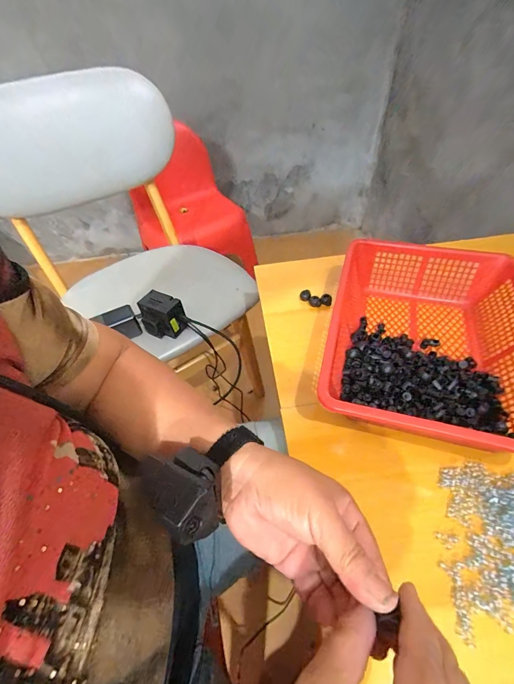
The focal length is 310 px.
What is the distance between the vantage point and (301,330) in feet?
1.517

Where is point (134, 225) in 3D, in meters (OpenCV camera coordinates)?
(-0.562, -0.536, 1.420)

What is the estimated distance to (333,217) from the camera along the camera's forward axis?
1.540 m

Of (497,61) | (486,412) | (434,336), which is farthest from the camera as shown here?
(497,61)

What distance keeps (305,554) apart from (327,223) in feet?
5.126

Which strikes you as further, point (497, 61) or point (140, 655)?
point (497, 61)

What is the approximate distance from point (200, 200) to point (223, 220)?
0.107 meters

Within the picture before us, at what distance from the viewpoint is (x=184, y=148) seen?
42.17 inches

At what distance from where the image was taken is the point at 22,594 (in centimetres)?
14.7

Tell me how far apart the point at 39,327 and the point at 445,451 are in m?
0.389

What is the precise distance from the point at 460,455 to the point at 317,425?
0.488 feet

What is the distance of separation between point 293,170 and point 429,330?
112.0cm

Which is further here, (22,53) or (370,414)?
(22,53)

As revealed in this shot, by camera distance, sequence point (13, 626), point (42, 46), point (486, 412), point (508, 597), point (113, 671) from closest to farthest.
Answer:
point (13, 626) < point (113, 671) < point (508, 597) < point (486, 412) < point (42, 46)

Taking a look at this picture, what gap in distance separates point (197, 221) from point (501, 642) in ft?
4.000

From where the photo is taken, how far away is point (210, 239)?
1179mm

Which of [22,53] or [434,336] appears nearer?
[434,336]

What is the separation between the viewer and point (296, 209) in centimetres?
150.3

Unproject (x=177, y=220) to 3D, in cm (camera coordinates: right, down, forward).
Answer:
(-29.8, -45.9, 116.5)

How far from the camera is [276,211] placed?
1482 millimetres

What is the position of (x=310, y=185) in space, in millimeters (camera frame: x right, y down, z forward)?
(240, -707, 1398)

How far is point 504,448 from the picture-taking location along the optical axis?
25.7 centimetres

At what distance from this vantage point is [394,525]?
291 mm
